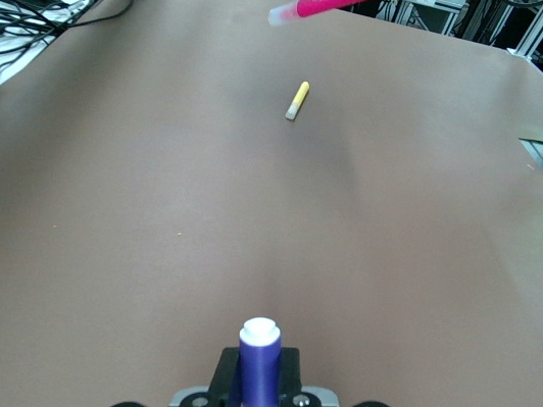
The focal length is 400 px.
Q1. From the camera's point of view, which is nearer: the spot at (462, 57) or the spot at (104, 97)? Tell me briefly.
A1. Should be the spot at (104, 97).

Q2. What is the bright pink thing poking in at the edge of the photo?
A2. It's a long pink object with a translucent, whitish tip, and only part of it is in view.

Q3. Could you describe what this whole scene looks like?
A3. A wide, mostly bare brownish surface fills the view, with a small yellow and whitish stick lying on it and a pink object with a pale tip at the top edge. At the bottom, a purple cylinder with a white top sits at the black gripper. Dark cables are at the upper left, and metal framing shows beyond the surface at the upper right.

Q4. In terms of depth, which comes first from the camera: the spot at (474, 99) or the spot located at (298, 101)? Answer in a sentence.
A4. Pretty sure it's the spot located at (298, 101).

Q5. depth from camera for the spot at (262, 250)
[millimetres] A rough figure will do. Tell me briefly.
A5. Somewhere near 469 mm.

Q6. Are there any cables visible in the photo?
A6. Yes, black cables.

